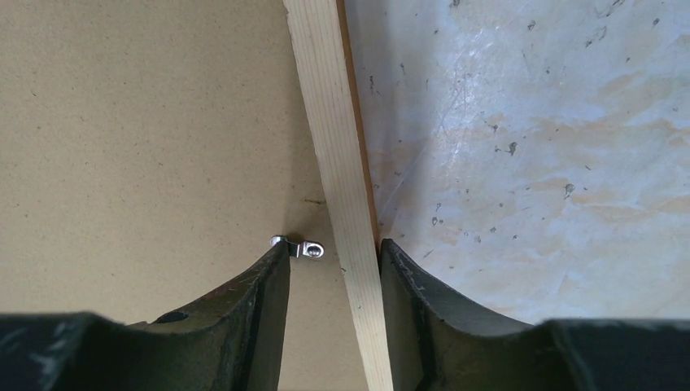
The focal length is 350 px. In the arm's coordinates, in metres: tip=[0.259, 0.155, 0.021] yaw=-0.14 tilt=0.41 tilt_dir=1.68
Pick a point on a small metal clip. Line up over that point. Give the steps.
Small metal clip: pixel (310, 248)
Where the gripper would land: (335, 246)
Gap right in the image ≈ -0.013 m
Gap up in the image ≈ -0.008 m
Image right, in the arm's axes = (cos(yaw), sin(yaw)) = (cos(-0.14), sin(-0.14)) = (0.990, -0.140)
Image up, in the arm's axes = (-sin(yaw), cos(yaw)) = (0.140, 0.990)
Move = gap right × image right + gap up × image up = -0.013 × (0.990, -0.140) + (-0.008) × (0.140, 0.990) = (-0.014, -0.006) m
Target = tip + move = (0.259, 0.155) + (-0.014, -0.006) = (0.245, 0.149) m
Distance to move = √((-0.014)² + (-0.006)²) = 0.015 m
Lined up before moving (within 0.02 m)? 0.015 < 0.02, so yes
